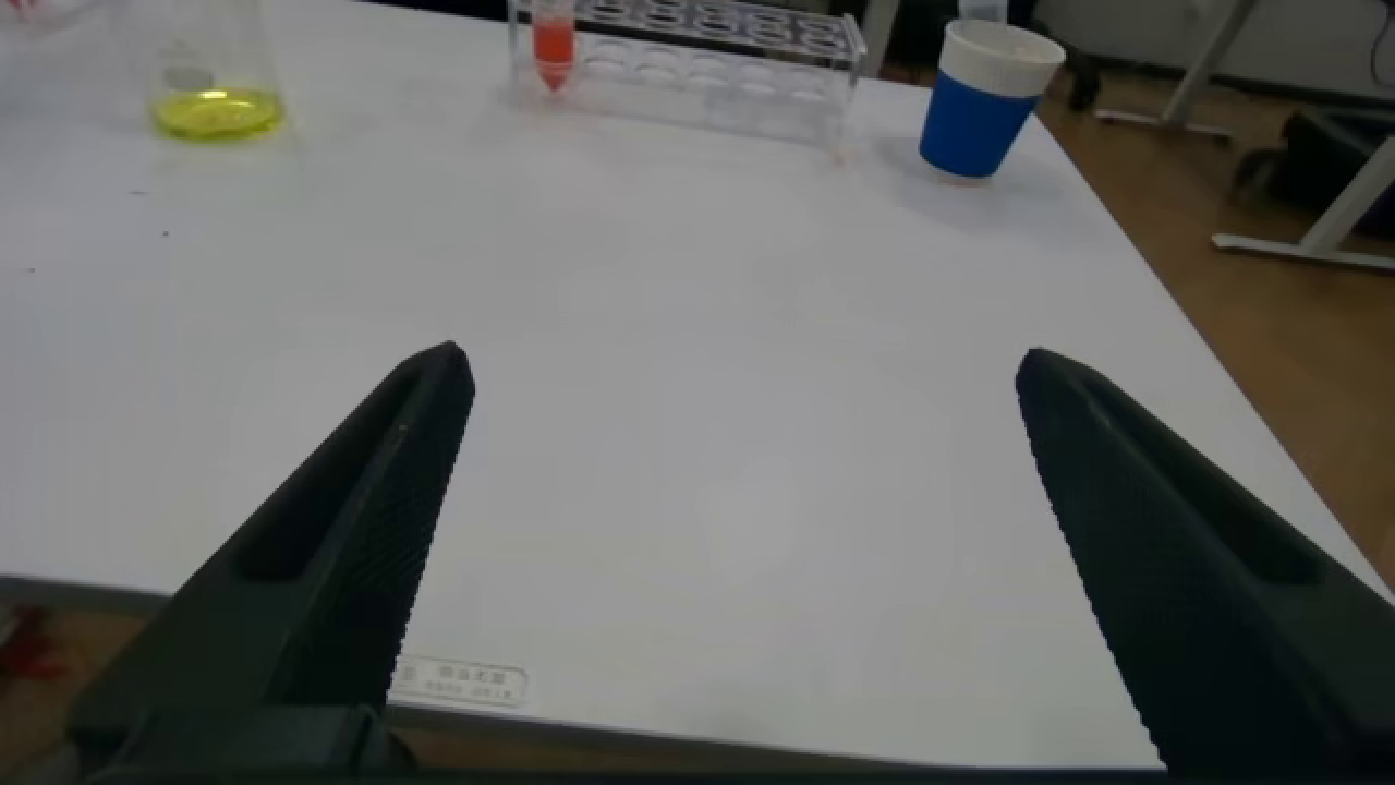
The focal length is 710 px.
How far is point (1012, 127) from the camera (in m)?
0.468
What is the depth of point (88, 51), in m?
0.480
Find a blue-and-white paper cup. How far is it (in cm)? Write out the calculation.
Pixel: (999, 62)
Endpoints: (937, 89), (1030, 111)
Span in the image = sqrt((1030 - 937)^2 + (111 - 89)^2) = 96 px
Physical span: about 6.1 cm
Depth = focal length * physical span / span in the image = 710 * 6.1 / 96 = 45.1 cm
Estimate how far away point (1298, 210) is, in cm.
231.9
